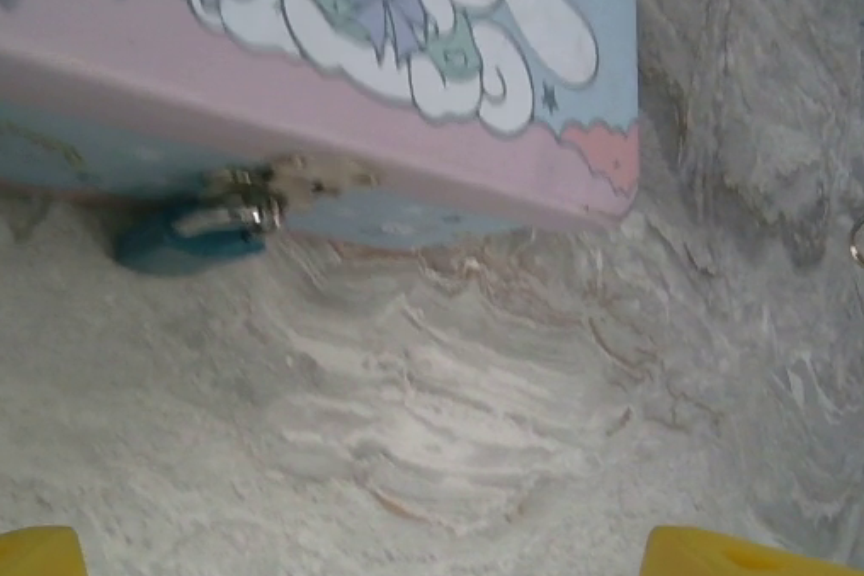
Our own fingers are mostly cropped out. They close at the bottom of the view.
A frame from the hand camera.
<question>distance gripper fingertips→the cartoon tin @ column 308, row 9 in inches? Answer in JSON.</question>
<answer>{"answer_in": 3}</answer>
<question>where's the padlock @ column 187, row 233 from the tool tip, lateral vertical and depth
(Unit: inches) Answer in JSON. Positive means right and down and forward.</question>
<answer>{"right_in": -1, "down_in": -1, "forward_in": 2}</answer>
